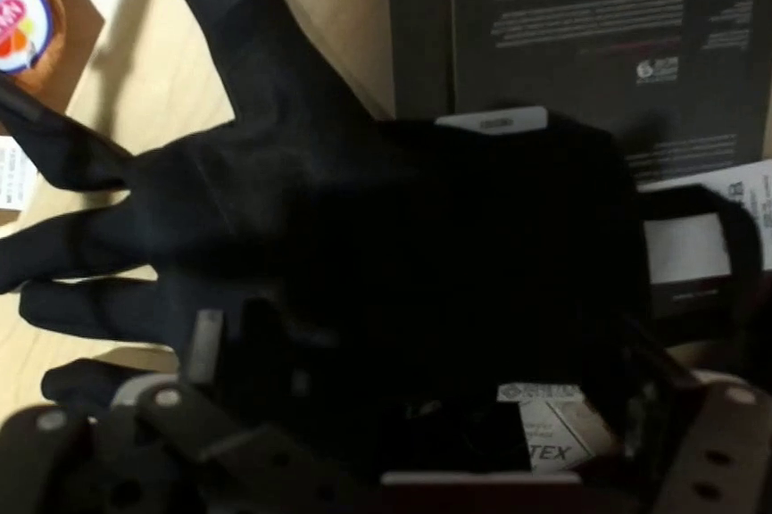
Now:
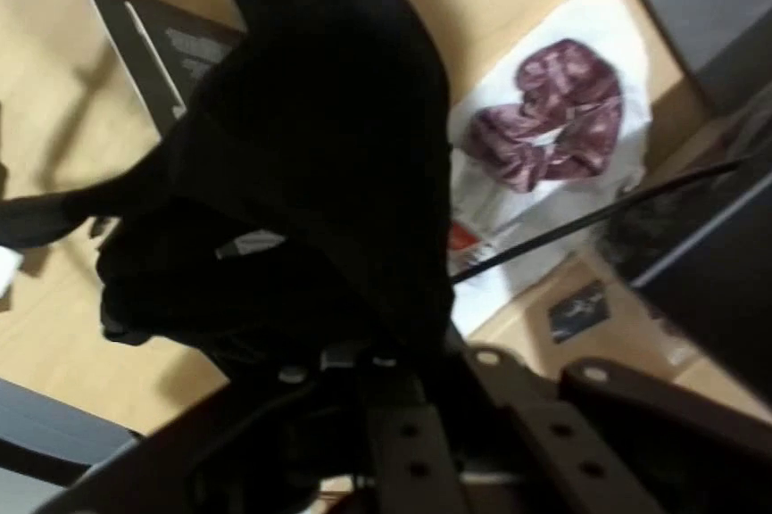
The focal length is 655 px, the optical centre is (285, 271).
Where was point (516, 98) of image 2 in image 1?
out of view
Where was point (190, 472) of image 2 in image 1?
on the gripper
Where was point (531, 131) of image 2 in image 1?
out of view
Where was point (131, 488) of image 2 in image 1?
on the gripper
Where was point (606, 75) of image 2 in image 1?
out of view
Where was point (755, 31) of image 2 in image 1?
out of view
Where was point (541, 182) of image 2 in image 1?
out of view
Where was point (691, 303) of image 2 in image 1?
out of view
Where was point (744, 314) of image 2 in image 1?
out of view
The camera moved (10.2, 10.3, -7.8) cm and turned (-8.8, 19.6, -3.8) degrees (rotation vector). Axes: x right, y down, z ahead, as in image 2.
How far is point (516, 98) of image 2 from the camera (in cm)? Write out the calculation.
In image 1: out of view, so can't triangulate
Estimated depth ≈ 42.4 cm
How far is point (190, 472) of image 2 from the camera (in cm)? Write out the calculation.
In image 1: it moves with the camera, so can't triangulate
Estimated depth ≈ 9.4 cm
